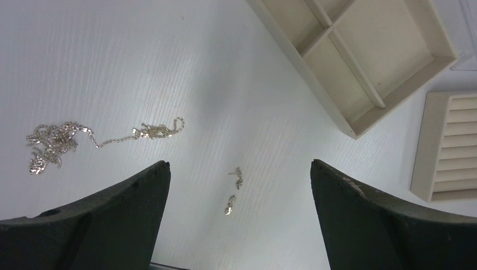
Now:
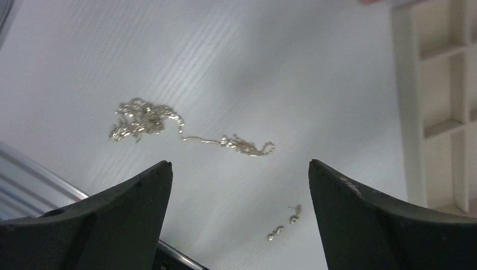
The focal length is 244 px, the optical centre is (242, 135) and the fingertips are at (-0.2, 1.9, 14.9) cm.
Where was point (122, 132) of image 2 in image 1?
[40, 163]
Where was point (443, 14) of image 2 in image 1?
out of view
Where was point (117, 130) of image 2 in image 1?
[34, 163]
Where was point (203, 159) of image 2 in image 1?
[126, 158]
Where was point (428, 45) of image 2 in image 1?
out of view
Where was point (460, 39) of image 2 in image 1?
out of view
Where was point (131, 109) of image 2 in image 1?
[39, 138]
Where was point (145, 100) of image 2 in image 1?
[47, 125]
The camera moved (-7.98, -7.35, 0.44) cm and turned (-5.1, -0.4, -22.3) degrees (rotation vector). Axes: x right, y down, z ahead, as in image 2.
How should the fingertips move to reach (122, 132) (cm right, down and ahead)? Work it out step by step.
Match in image 1: (40, 163)
Lens distortion: small
Corrected for the turn = (40, 163) rotated by (5.1, 0.4, 22.3) degrees = (50, 63)
Disparity in x = 50 - 122 = -72 px
Pixels from centre = 50 - 242 = -192 px
Depth = (focal length · move right - pixels from centre · move ahead) / disparity = (244 · (-7.98) - (-192) · 0.44) / (-72) = (-1947.12 - (-84.48)) / (-72) = -1862.64 / (-72) = 25.9 cm
Right of the camera = (x - centre x) · depth / focal length = (122 - 242) · 25.9 / 244 = -12.7 cm
Down from the camera = (y - centre y) · depth / focal length = (132 - 135) · 25.9 / 244 = -0.3 cm
From the fingertips = (right, down, depth) - fingertips = (-12.7, -0.3, 25.9) - (-0.2, 1.9, 14.9) = (-12.5, -2.2, 11.0) cm
Between the fingers? no
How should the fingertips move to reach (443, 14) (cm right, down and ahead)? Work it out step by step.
Match in image 1: out of view, so can't triangulate
Depth by eye ≈ 19.9 cm
Right of the camera ≈ 16.6 cm
Down from the camera ≈ -10.0 cm
From the fingertips = (right, down, depth) - fingertips = (16.6, -10.0, 19.9) - (-0.2, 1.9, 14.9) = (16.8, -11.9, 5.0) cm
Between the fingers? no
